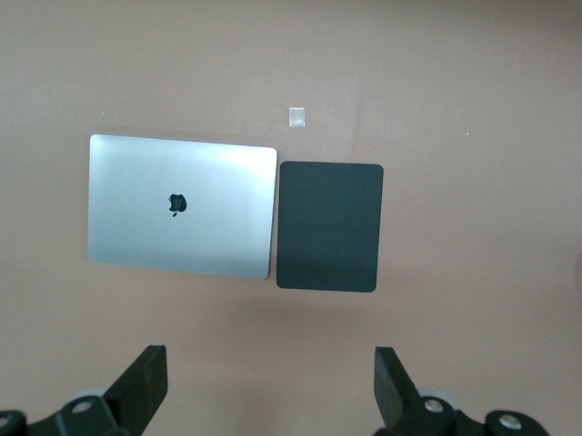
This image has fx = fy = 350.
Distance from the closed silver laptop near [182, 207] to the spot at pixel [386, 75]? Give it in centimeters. 38.0 centimetres
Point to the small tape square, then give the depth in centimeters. [296, 116], 55.2 centimetres
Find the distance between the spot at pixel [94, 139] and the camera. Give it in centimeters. 56.4 centimetres
